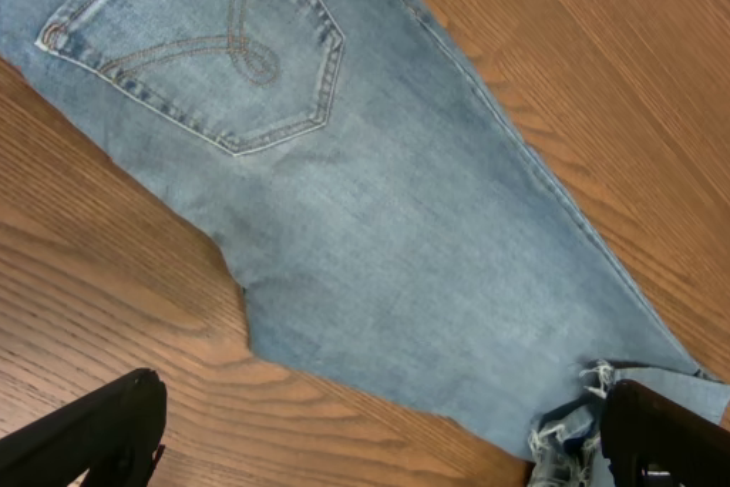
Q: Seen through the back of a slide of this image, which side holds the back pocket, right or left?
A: right
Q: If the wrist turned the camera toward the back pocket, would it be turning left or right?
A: left
